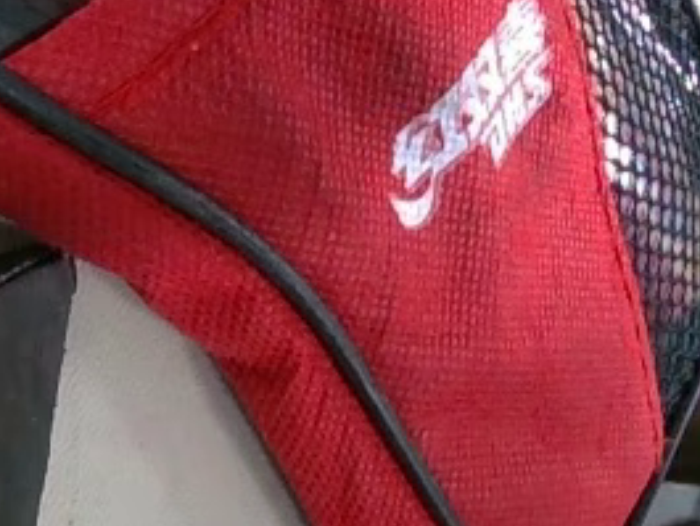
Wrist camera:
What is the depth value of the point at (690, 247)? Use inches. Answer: 8.0
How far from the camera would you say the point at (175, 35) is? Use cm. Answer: 8.9
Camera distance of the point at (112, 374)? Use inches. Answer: 4.4
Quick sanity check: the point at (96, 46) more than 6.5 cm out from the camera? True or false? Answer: True
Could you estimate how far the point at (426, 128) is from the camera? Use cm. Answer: 12.0
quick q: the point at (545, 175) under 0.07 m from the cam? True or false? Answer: False
